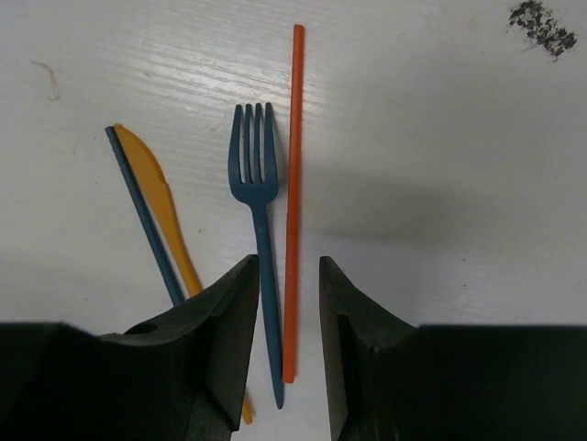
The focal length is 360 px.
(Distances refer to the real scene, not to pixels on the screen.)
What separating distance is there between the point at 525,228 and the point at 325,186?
0.10 meters

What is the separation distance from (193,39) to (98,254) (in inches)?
5.05

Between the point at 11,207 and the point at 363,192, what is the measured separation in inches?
7.73

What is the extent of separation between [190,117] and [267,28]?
55 mm

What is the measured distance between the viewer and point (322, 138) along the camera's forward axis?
0.17m

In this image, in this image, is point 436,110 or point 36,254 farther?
point 36,254

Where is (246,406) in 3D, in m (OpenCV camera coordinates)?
(-0.034, 0.116, 0.221)

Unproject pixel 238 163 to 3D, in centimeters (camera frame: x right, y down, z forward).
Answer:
(-2.9, -2.5, 16.6)

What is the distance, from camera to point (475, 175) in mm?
167

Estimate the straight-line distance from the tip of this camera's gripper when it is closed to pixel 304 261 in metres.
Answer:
0.04

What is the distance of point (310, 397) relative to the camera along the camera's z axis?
0.705 ft

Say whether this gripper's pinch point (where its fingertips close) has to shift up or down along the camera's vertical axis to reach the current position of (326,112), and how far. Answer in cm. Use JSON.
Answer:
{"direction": "up", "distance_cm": 6.8}

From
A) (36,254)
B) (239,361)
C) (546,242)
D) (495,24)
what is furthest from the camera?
(36,254)

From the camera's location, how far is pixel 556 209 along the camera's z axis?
167mm

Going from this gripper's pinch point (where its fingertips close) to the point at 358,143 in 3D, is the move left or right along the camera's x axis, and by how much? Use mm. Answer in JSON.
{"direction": "right", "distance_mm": 32}

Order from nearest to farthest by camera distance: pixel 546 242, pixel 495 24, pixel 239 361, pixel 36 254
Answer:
pixel 239 361 < pixel 495 24 < pixel 546 242 < pixel 36 254

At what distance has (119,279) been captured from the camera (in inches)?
8.15

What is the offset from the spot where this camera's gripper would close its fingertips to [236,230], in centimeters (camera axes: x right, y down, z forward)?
(-2.9, -1.3, 4.0)

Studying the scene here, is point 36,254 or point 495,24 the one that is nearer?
point 495,24

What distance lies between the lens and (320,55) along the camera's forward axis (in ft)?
0.53

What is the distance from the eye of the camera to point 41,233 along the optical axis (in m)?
0.20

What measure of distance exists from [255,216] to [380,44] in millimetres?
96

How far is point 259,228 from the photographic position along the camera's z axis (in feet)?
0.59

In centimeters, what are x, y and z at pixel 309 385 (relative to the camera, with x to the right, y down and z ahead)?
(0.5, 9.9, 21.3)

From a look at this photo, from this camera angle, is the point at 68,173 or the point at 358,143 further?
the point at 68,173

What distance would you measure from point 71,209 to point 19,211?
0.108 ft

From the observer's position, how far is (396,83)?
0.523 feet
